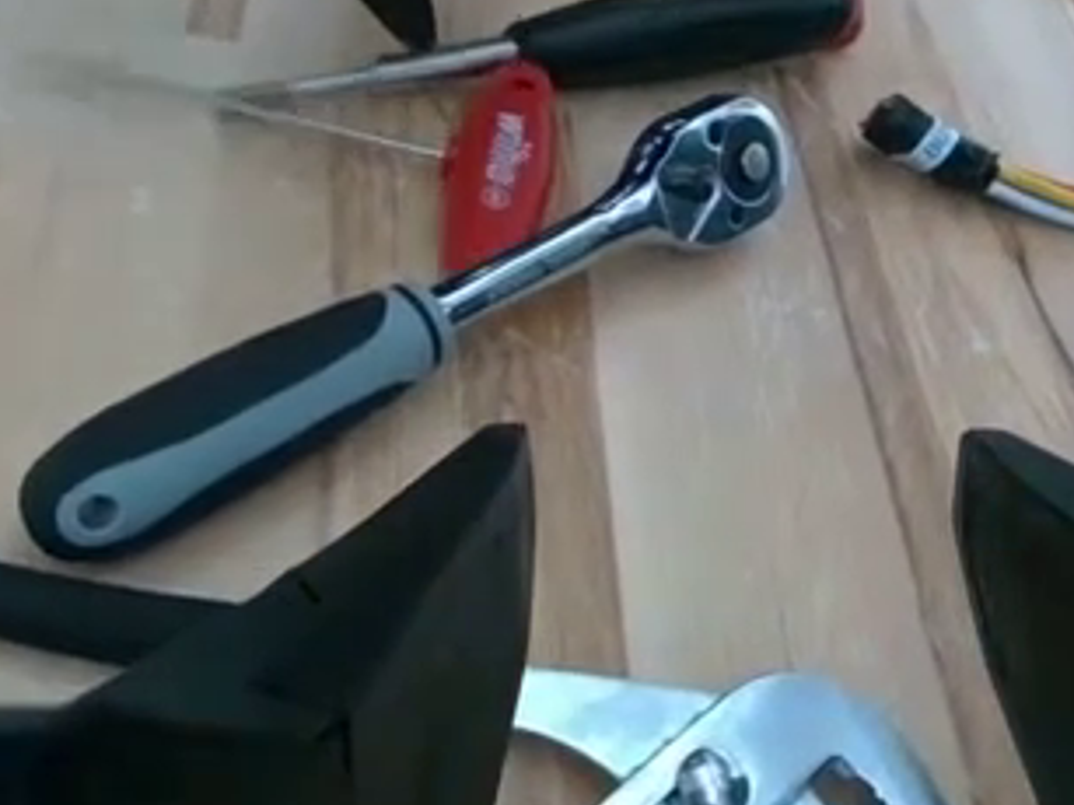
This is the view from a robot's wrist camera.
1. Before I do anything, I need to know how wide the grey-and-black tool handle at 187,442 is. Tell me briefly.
The grey-and-black tool handle at 187,442 measures 2.4 centimeters across.
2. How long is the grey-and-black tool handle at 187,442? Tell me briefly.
A ruler laid along the grey-and-black tool handle at 187,442 would read about 8.2 centimeters.
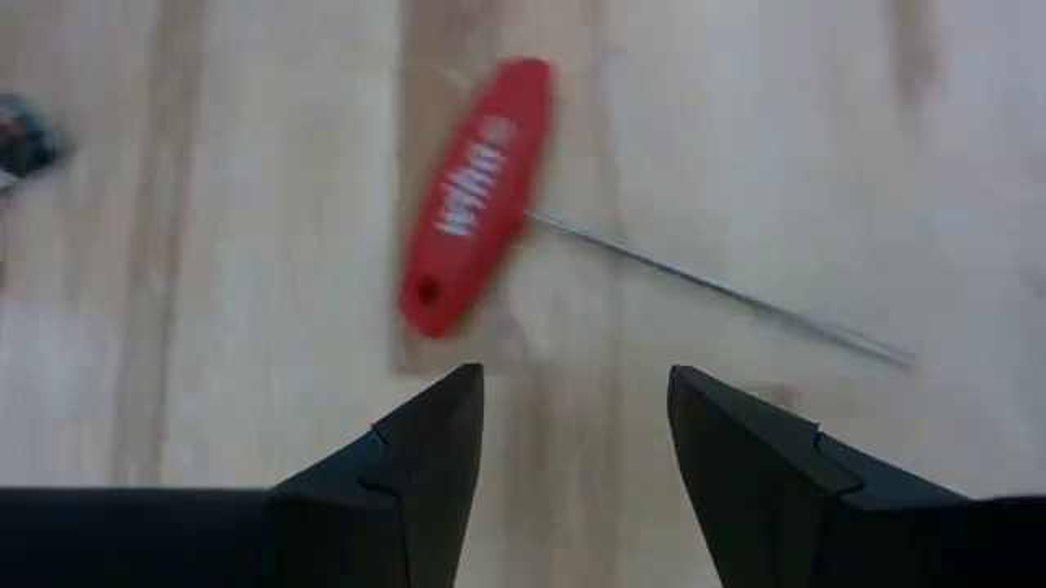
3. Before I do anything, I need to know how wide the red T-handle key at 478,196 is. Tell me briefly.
The red T-handle key at 478,196 measures 2.5 centimeters across.
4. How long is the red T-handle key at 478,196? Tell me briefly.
A ruler laid along the red T-handle key at 478,196 would read about 7.8 centimeters.
